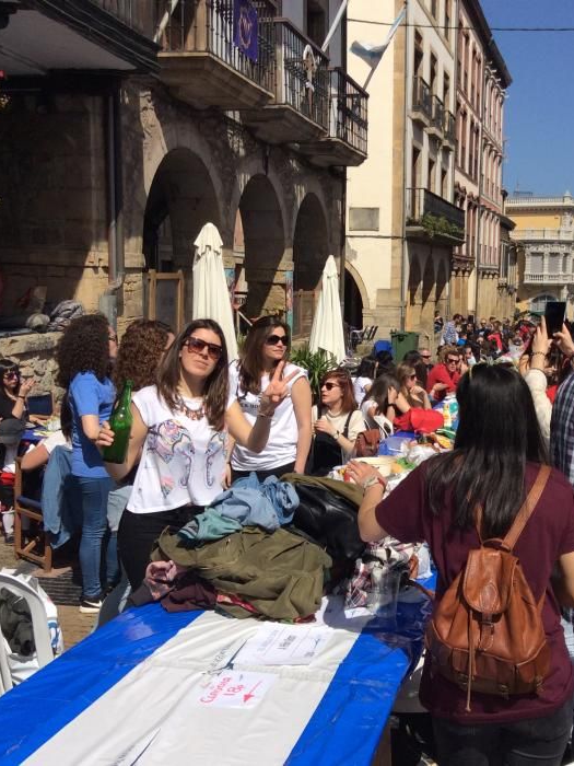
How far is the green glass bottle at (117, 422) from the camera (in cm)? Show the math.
Edges: (130, 381), (112, 463)
Real size ~ 37.5 cm
Apparent size = sqrt((130 - 112)**2 + (463 - 381)**2) = 84 px
Focal length ~ 840 px
Distance = focal length * real size / apparent size = 840 * 37.5 / 84 = 375.0 cm
